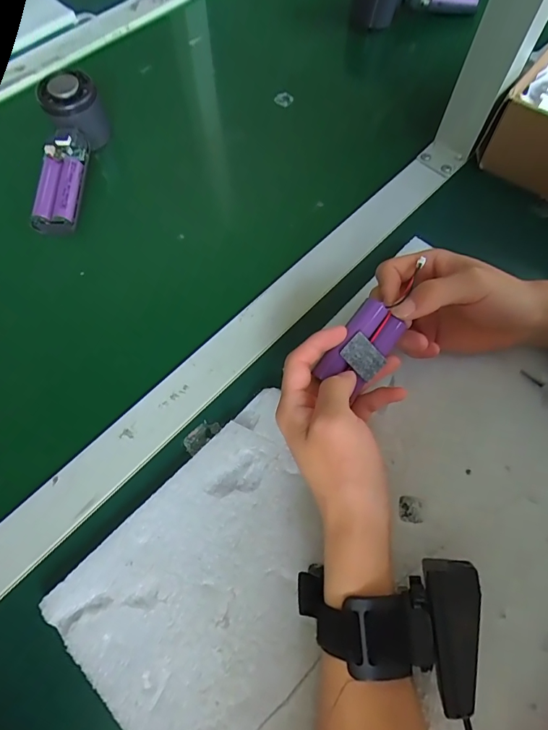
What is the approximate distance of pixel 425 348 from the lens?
0.944 ft

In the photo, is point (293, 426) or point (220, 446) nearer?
point (293, 426)

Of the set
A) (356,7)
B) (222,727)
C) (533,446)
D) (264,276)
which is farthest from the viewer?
(264,276)

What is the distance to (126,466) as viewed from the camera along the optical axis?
306 mm

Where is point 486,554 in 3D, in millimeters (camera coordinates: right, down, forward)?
(141, 126, 276)

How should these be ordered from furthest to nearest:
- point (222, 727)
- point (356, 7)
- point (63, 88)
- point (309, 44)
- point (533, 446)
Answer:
point (309, 44), point (356, 7), point (63, 88), point (533, 446), point (222, 727)

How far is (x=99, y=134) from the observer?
44.0cm

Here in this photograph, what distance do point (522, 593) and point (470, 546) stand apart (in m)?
0.039

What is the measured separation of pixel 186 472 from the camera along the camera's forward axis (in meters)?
0.294

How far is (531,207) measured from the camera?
0.402 meters

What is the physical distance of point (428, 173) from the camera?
0.426 m

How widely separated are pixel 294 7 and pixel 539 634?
2.767 ft

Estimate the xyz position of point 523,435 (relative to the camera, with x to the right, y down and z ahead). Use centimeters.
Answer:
(18.4, 5.2, 30.6)

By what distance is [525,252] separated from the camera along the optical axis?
0.411m

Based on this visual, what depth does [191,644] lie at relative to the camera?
25.3 centimetres

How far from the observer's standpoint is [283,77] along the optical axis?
78.8 centimetres

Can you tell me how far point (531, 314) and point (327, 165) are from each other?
72.8 centimetres

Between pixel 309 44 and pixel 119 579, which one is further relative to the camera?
pixel 309 44

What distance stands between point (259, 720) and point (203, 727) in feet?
0.106

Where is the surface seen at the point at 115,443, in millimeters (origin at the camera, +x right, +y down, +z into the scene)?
(-119, 59, 313)

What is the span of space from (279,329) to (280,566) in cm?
18.5

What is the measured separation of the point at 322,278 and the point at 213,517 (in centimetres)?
22.7

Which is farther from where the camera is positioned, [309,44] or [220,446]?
[309,44]
